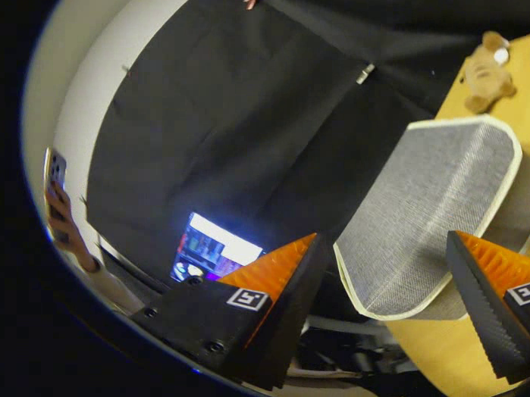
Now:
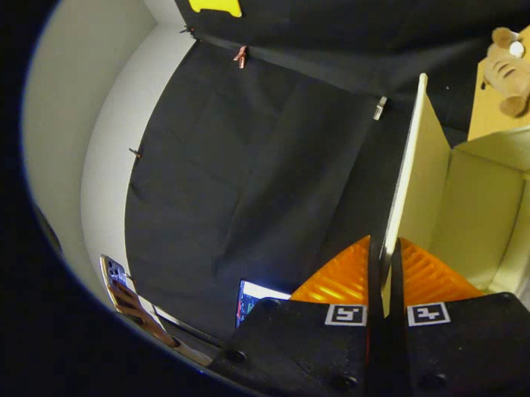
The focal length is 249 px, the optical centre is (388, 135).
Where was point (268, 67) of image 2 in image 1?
[275, 13]
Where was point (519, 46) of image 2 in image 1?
[504, 54]
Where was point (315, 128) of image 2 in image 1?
[299, 80]
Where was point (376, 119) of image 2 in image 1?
[358, 83]
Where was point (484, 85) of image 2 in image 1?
[462, 80]
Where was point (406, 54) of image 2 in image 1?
[404, 32]
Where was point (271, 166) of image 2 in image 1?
[248, 107]
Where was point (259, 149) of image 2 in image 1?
[242, 89]
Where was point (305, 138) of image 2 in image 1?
[287, 87]
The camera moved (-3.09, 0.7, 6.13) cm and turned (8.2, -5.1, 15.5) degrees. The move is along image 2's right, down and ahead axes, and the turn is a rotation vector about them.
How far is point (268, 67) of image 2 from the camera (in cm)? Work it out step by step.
In image 1: (275, 13)
Lens distortion: too large to triangulate
Depth ≈ 111.0 cm
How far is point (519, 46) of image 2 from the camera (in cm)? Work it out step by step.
In image 1: (504, 54)
Lens distortion: too large to triangulate
Depth ≈ 49.1 cm
